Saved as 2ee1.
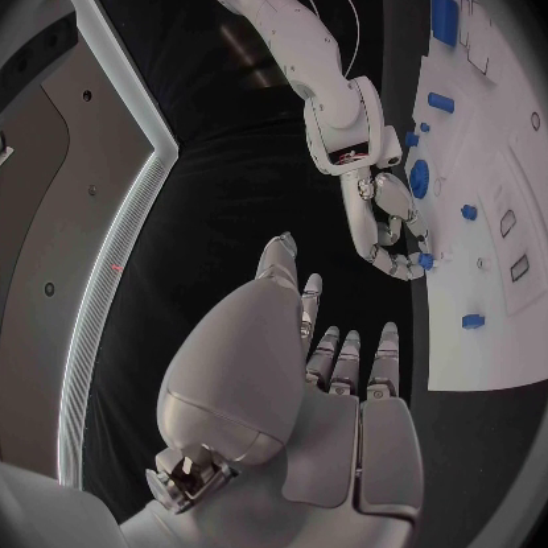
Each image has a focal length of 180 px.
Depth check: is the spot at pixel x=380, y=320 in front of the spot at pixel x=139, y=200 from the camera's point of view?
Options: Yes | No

Yes

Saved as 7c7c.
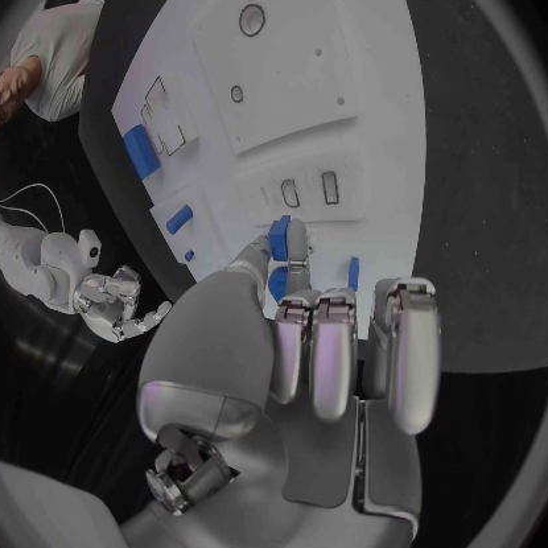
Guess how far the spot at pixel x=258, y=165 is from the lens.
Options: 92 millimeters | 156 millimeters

156 millimeters

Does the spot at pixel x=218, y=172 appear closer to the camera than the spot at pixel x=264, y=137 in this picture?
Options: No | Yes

No

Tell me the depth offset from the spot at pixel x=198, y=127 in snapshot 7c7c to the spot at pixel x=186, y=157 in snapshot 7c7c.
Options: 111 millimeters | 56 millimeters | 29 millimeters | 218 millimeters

29 millimeters

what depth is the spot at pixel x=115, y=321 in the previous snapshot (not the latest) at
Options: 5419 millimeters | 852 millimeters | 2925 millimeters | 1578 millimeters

852 millimeters

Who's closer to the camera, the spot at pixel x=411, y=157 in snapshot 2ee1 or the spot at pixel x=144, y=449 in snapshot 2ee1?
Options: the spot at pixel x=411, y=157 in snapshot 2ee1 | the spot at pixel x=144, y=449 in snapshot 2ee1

the spot at pixel x=411, y=157 in snapshot 2ee1

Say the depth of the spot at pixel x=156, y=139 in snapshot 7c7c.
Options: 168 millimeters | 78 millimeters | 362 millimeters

168 millimeters

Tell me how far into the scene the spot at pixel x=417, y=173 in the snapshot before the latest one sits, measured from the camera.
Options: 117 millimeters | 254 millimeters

254 millimeters

